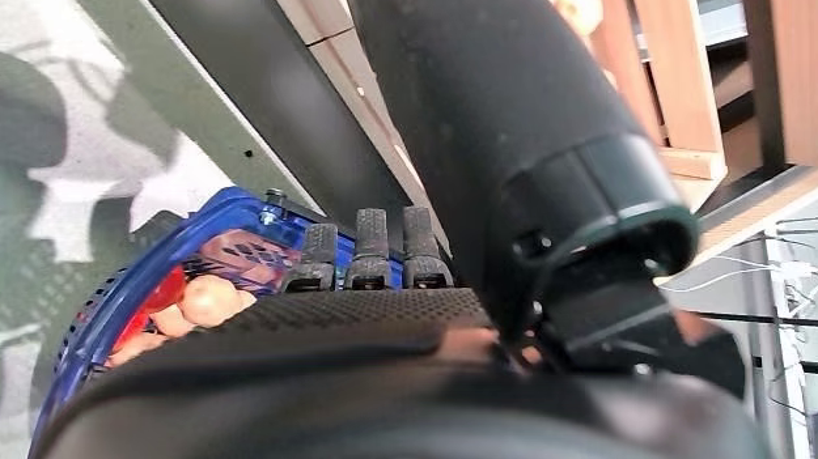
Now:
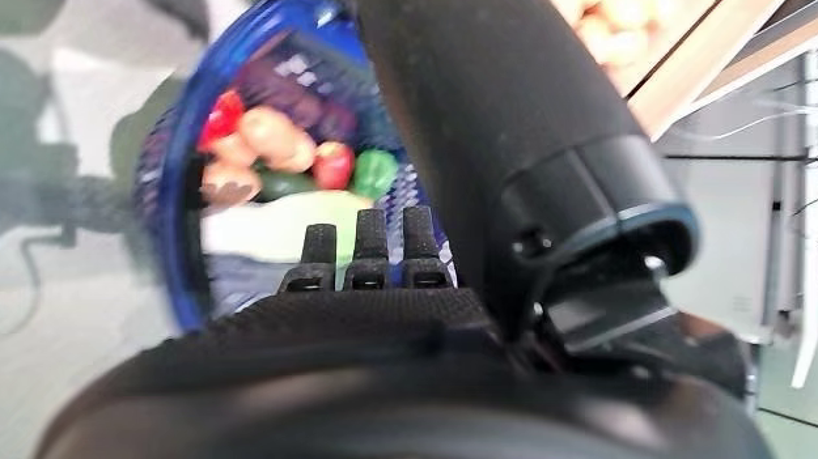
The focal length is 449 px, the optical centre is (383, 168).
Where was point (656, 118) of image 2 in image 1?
hidden
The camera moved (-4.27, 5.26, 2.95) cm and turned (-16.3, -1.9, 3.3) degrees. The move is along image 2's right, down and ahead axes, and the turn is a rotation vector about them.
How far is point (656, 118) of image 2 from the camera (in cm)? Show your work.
In image 1: hidden, so can't triangulate
Estimated depth ≈ 51.8 cm
